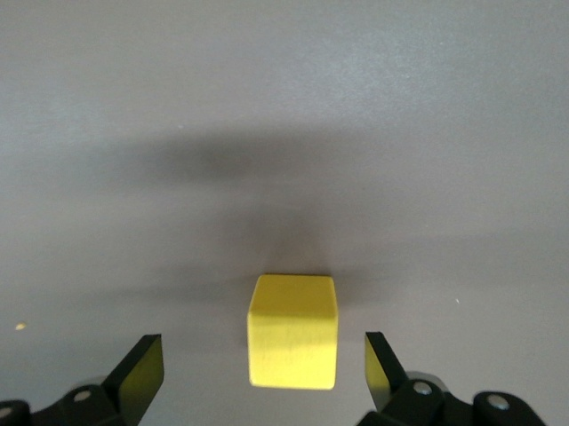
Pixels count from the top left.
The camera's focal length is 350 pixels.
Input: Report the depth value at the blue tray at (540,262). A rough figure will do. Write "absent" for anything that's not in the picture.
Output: absent
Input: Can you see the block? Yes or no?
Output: Yes
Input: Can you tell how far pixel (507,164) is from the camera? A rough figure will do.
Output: 20 cm
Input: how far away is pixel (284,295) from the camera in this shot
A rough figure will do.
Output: 21 cm
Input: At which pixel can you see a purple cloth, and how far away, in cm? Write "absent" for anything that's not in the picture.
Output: absent
